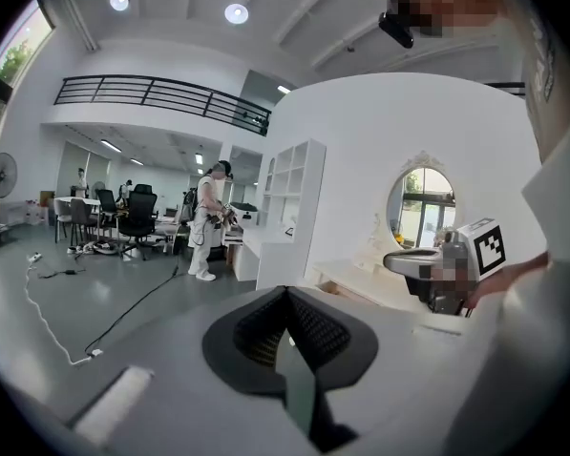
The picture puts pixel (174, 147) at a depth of two hundred ninety-four centimetres.
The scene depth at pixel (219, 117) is two hundred sixty-four centimetres.
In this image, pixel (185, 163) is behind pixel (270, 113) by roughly one hundred eleven centimetres.
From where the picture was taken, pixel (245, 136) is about two hundred ninety-four centimetres away.
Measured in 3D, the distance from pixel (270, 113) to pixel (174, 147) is two hundred seventy-seven centimetres.
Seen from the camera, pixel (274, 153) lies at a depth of two hundred sixty-four centimetres.
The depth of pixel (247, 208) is two hundred sixty centimetres.
